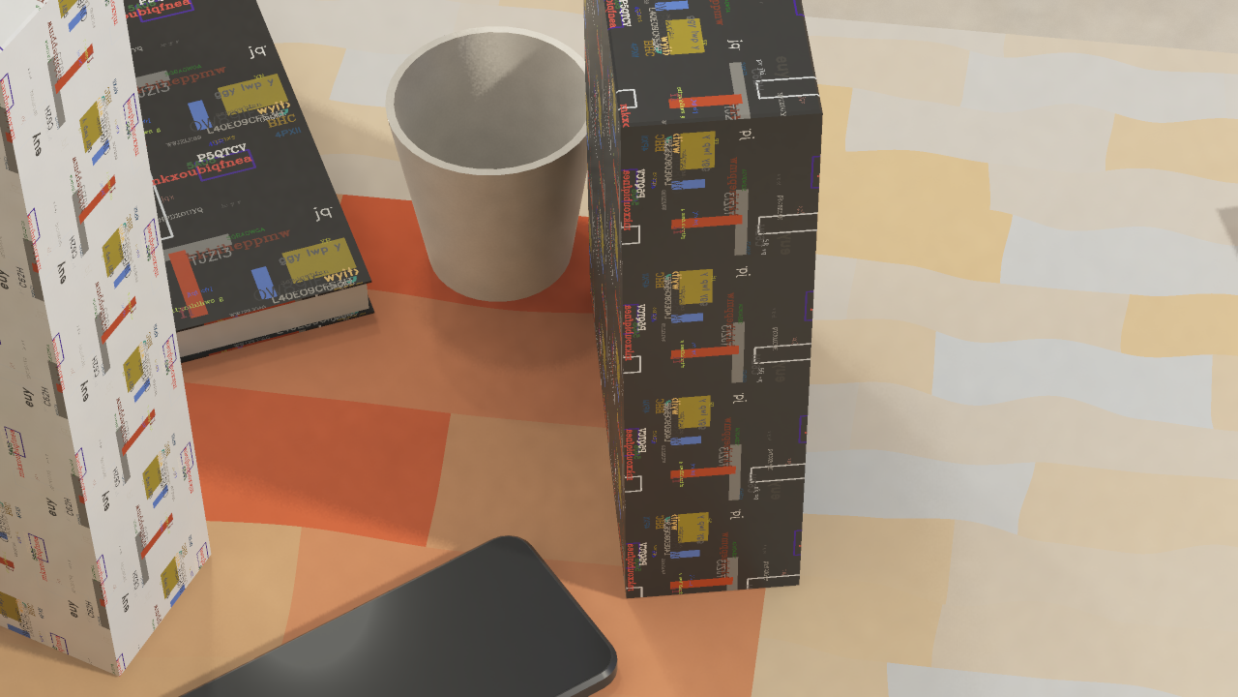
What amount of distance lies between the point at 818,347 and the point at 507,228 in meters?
0.120

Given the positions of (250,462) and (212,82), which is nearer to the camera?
(250,462)

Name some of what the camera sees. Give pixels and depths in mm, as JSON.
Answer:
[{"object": "cup", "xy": [493, 126], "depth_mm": 1227}]

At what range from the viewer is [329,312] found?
1208mm

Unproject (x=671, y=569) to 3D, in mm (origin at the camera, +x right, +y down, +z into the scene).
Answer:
(17, 73, 1116)

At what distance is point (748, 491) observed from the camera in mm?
1089

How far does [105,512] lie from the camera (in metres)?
1.054

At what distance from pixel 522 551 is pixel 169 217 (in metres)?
0.198

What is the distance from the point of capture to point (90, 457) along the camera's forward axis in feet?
3.383

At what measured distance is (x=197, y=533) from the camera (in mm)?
1123

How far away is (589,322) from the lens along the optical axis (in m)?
1.210

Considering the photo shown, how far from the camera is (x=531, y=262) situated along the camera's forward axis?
1201mm

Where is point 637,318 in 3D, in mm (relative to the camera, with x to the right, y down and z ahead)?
(6, -9, 1023)

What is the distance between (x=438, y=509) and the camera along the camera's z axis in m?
1.152

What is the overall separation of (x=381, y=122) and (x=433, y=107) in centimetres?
7.4

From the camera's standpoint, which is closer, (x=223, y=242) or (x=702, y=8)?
(x=702, y=8)

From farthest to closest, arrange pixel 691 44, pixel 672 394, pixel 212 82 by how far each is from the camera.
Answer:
pixel 212 82
pixel 672 394
pixel 691 44

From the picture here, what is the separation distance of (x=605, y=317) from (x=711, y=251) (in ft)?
0.407
